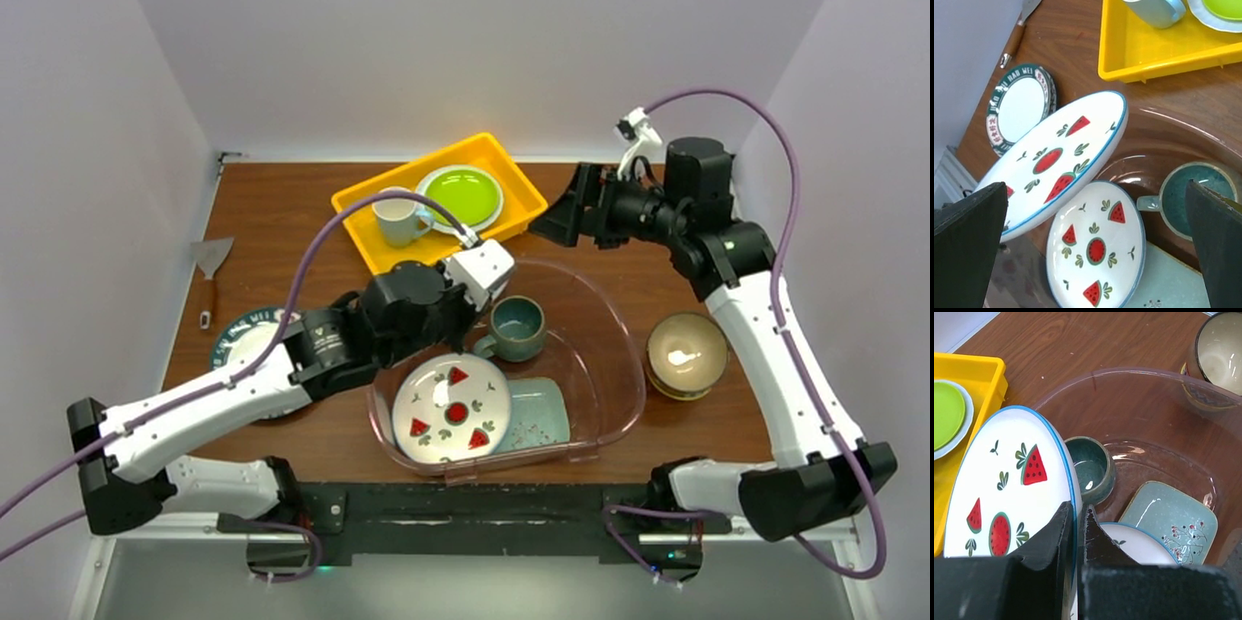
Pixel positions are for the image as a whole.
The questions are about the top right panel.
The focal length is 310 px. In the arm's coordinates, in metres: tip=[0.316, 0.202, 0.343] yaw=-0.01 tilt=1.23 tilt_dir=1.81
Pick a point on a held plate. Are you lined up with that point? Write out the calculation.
Held plate: pixel (1053, 162)
Going straight down, the gripper lands at: (1237, 216)
Error right in the picture: about -0.109 m
Error up in the picture: about 0.043 m
Picture right, in the arm's axes = (cos(yaw), sin(yaw)) = (cos(-0.01), sin(-0.01)) = (1.000, -0.010)
Picture up, in the arm's axes = (-sin(yaw), cos(yaw)) = (0.010, 1.000)
Move = error right * picture right + error up * picture up = -0.109 * (1.000, -0.010) + 0.043 * (0.010, 1.000) = (-0.109, 0.044) m
Goal = tip + move = (0.316, 0.202) + (-0.109, 0.044) = (0.207, 0.246) m
Length of the move = sqrt((-0.109)^2 + 0.044^2) = 0.118 m
Lined up (within 0.02 m)? 0.118 >= 0.02, so no
